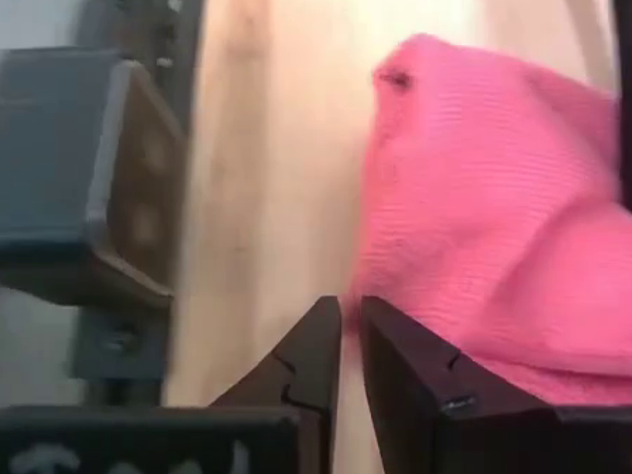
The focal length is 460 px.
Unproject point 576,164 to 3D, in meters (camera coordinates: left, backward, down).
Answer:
(-0.071, -0.126, -0.020)

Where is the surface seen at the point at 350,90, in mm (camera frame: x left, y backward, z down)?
(-11, -151, -48)

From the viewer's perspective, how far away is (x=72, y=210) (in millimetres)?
76

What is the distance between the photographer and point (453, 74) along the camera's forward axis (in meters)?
0.127

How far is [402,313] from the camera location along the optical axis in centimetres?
9.3

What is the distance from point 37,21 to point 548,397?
130.1 cm

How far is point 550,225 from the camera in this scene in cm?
12.2

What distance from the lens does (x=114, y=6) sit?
0.111m

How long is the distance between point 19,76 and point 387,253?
0.288 ft

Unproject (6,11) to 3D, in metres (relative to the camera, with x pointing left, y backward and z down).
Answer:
(0.740, -1.058, -0.538)

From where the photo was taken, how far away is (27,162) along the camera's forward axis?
0.079 m

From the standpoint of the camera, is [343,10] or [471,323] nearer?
[471,323]

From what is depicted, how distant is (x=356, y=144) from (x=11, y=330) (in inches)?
37.39

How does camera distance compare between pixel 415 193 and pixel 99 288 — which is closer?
pixel 99 288

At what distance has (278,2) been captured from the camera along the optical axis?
0.161 metres

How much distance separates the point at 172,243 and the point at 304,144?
0.170ft

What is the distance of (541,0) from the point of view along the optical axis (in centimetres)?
16.8

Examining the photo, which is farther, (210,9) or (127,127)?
(210,9)

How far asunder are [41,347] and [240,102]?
2.933 feet

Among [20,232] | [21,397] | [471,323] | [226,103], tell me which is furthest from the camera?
[21,397]

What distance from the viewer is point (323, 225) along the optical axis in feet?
0.445

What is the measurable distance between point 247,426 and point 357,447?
0.092 meters

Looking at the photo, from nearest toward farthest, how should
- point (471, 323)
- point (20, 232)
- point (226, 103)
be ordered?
1. point (20, 232)
2. point (471, 323)
3. point (226, 103)
